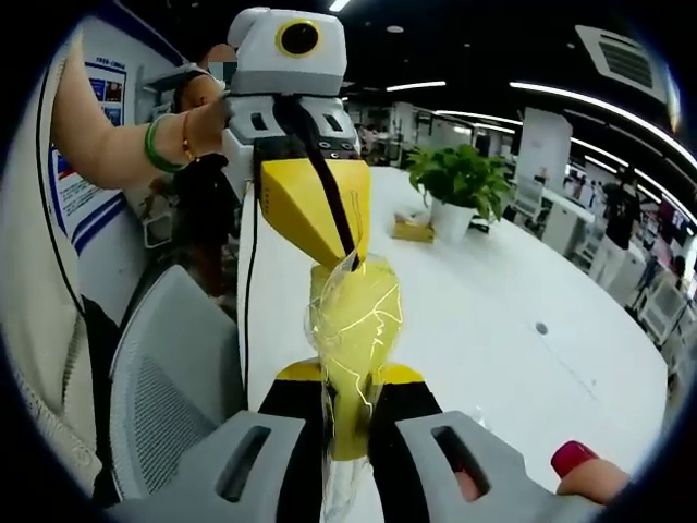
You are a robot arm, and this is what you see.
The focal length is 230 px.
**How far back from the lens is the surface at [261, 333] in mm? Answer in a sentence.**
From the look of it, the surface at [261, 333] is 373 mm from the camera.

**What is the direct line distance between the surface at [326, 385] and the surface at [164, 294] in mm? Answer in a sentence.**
From the surface at [326, 385] to the surface at [164, 294] it is 305 mm.

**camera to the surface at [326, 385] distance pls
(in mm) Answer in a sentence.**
The surface at [326, 385] is at a depth of 77 mm.

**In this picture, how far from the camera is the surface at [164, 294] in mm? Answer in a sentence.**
The surface at [164, 294] sits 246 mm from the camera.

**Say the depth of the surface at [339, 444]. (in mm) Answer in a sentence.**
The distance from the camera to the surface at [339, 444] comes out to 72 mm.

